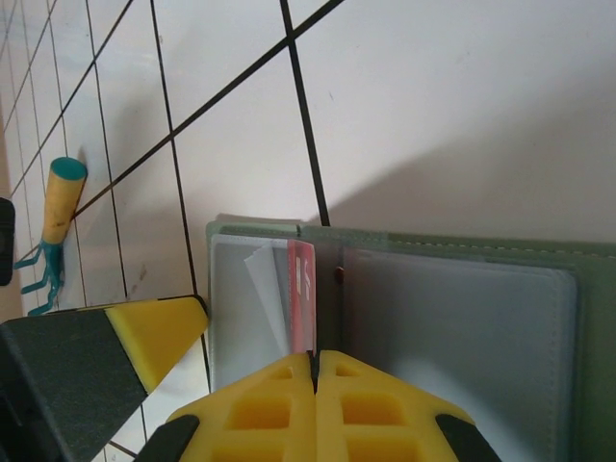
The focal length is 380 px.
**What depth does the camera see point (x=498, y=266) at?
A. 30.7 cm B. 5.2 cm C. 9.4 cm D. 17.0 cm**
C

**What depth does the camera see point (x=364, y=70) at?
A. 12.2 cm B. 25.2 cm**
A

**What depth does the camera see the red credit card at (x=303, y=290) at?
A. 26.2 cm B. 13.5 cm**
B

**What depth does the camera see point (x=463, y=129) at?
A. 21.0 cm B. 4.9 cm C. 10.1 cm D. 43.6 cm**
C

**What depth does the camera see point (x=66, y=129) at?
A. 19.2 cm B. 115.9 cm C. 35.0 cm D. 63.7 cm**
C

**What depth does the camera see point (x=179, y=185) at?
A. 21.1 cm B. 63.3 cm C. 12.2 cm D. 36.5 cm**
A

